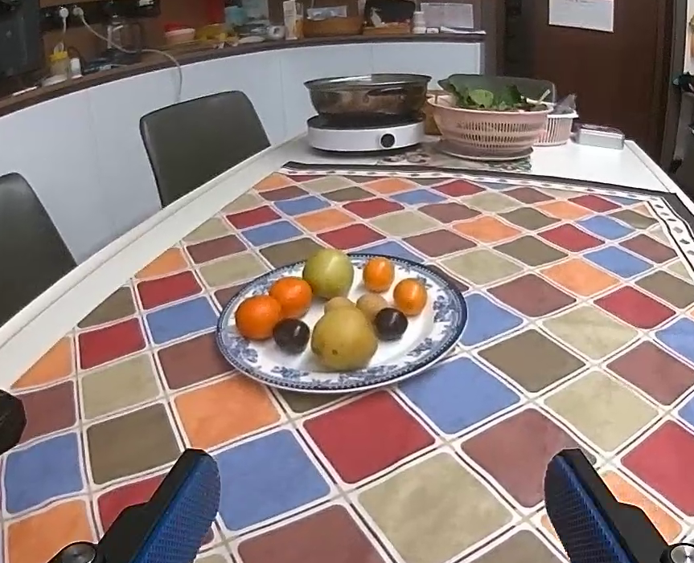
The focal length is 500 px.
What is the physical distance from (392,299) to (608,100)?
2.30 m

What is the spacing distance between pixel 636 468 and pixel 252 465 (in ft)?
0.82

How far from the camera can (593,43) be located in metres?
2.03

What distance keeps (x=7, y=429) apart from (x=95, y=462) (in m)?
0.22

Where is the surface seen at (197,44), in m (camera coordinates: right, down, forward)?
(-0.629, -0.987, 1.832)

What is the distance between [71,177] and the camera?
1.11 m

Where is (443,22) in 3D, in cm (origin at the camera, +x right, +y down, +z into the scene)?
(42.1, -120.1, 203.9)

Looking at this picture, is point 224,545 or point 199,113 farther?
point 199,113

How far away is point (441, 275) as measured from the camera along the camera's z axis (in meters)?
0.47

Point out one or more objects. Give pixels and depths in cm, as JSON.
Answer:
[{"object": "blue-and-white plate", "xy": [444, 339], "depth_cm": 38.5}]

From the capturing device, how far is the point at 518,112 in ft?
2.62

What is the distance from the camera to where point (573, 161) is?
3.021 ft

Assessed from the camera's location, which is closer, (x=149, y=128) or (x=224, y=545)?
(x=224, y=545)

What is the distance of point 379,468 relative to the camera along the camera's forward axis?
0.959ft

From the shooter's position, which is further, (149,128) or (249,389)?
(149,128)

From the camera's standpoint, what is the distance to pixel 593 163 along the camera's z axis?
2.952ft

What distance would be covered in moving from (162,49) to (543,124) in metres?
1.50

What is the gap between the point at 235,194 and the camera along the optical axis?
80.7 cm
